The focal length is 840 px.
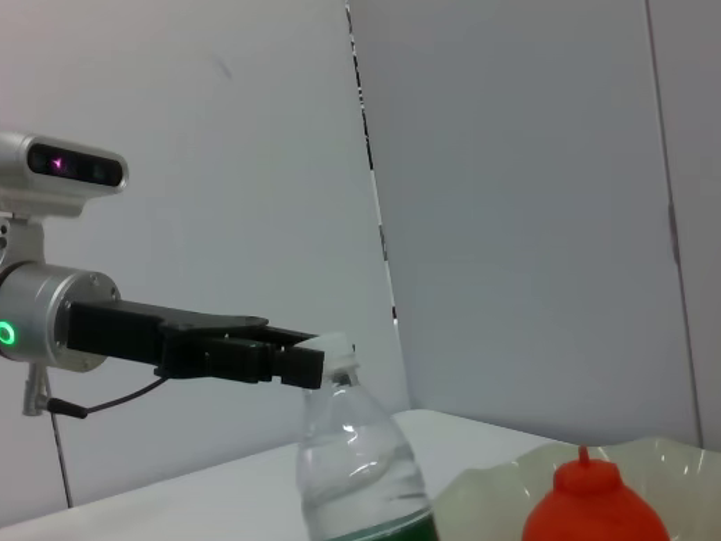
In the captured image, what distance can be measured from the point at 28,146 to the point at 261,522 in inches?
15.40

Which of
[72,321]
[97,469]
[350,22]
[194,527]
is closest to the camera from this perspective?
[72,321]

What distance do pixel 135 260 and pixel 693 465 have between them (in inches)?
22.66

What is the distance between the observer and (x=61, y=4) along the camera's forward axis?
84.5cm

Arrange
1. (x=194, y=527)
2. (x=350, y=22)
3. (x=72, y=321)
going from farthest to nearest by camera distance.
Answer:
(x=350, y=22) → (x=194, y=527) → (x=72, y=321)

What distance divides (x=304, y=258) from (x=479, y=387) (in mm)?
249

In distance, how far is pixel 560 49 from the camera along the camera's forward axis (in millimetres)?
747

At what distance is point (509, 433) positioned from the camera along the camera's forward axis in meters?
0.86

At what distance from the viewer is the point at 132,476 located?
2.872 ft

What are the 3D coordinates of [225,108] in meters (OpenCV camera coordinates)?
(-0.149, -0.178, 0.930)

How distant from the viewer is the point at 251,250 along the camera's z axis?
94.7cm

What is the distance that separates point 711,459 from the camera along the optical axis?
0.57 m

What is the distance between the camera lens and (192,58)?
0.91 metres

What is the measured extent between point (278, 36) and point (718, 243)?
0.54 metres

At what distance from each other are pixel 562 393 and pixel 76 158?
52.7cm

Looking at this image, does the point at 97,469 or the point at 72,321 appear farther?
the point at 97,469

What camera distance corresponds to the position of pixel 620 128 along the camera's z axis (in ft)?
2.32

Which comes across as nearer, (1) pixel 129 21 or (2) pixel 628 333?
(2) pixel 628 333

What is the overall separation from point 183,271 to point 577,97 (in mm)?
443

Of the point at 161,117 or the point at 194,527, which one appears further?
the point at 161,117

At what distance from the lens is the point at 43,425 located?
836 mm

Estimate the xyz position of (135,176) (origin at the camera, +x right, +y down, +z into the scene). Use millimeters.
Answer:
(-236, -98, 881)

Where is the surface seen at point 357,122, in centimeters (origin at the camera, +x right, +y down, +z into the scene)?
(-0.4, -17.7, 101.2)
